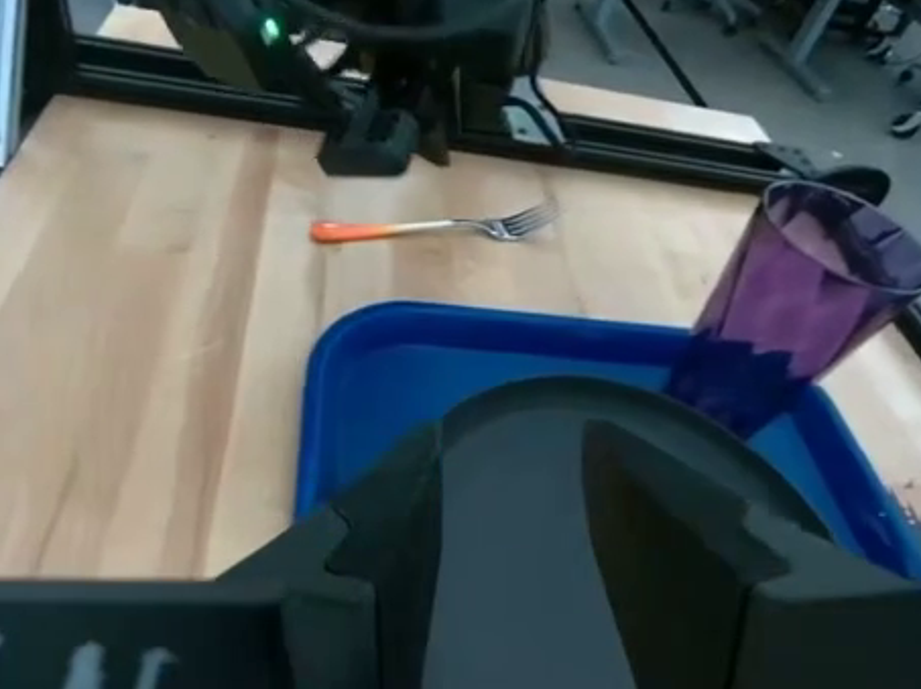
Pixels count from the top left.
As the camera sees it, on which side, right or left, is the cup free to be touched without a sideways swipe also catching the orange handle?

right

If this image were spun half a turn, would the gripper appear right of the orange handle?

no

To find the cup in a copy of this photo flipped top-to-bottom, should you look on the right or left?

right

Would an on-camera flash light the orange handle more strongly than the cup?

no

